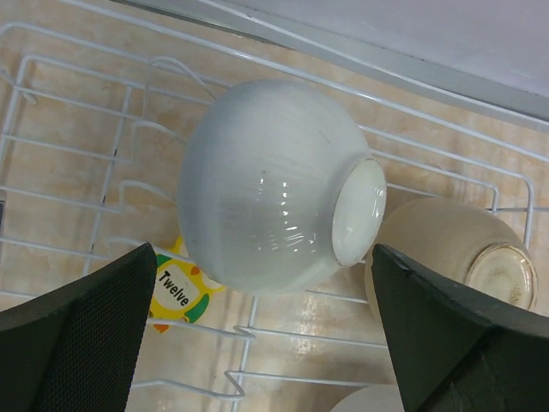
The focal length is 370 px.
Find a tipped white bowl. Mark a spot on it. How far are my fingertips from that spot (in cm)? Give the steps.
Where the fingertips would meet: pixel (264, 254), depth ≈ 14.9 cm
Tipped white bowl: pixel (273, 190), depth ≈ 15.7 cm
Ahead = object depth - fingertip depth = 15.7 - 14.9 = 0.8 cm
Right of the fingertips ≈ 0.4 cm
Down from the fingertips ≈ -2.6 cm
Total distance = √(ahead² + right² + down²) = √(0.8² + 0.4² + (-2.6)²) = 2.7 cm
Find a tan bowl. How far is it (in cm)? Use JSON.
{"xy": [453, 241], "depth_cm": 23.1}
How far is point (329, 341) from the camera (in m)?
0.290
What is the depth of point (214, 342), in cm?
26.8
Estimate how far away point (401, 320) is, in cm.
11.8
